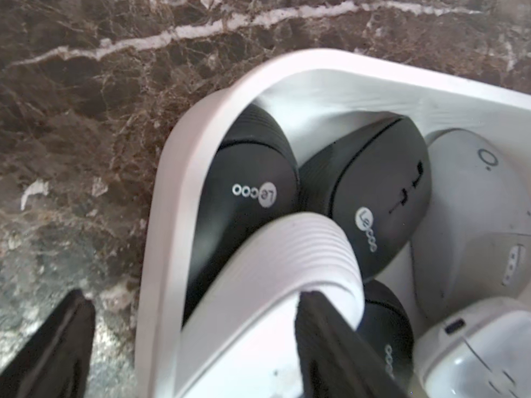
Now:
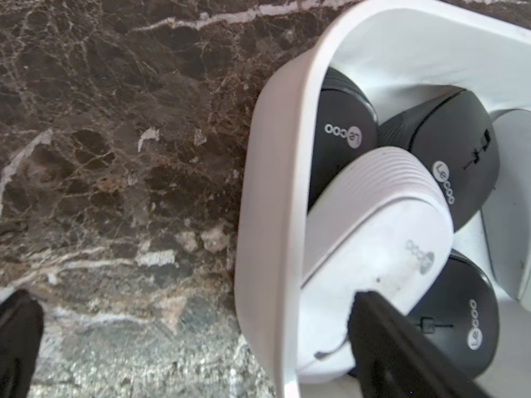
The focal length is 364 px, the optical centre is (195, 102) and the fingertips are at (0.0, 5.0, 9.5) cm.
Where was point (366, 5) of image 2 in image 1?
[280, 62]
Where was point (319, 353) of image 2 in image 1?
out of view
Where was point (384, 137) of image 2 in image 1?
[309, 176]
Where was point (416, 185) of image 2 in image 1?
[323, 266]
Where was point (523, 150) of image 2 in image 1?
[457, 177]
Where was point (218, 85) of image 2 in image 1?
[123, 124]
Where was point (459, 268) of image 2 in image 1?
[378, 312]
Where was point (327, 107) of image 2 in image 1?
[234, 166]
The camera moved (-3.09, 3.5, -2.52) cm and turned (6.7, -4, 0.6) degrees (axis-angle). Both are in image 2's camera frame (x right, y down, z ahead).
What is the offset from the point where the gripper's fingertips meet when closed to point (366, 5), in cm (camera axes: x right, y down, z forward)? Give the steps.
Same point in image 1: (280, 62)
Lens distortion: small
With the camera's turn undone = (280, 62) rotated by (-6.7, 4, -0.6) degrees = (306, 103)
Shift in y = 103 - 5 = 98 px
Pixels from centre = 103 - 102 = 1 px
Depth = (focal length * move down - pixels from centre * move ahead) / shift = (364 * 3.5 - 1 * (-2.52)) / 98 = (1274 - (-2.52)) / 98 = 1276.52 / 98 = 13.0 cm
Right of the camera: about 6.1 cm
Down from the camera: about -3.3 cm
Offset = (right, down, depth) - fingertips = (6.1, -3.3, 13.0) - (0.0, 5.0, 9.5) = (6.1, -8.3, 3.5) cm
Is that point where the fingertips would close? no
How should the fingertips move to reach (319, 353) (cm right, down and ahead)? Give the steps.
Same point in image 1: out of view, so can't triangulate
Depth by eye: about 13.7 cm
Right of the camera: about 4.7 cm
Down from the camera: about 8.9 cm
Offset = (right, down, depth) - fingertips = (4.7, 8.9, 13.7) - (0.0, 5.0, 9.5) = (4.7, 3.9, 4.2) cm
Is that point where the fingertips would close? no
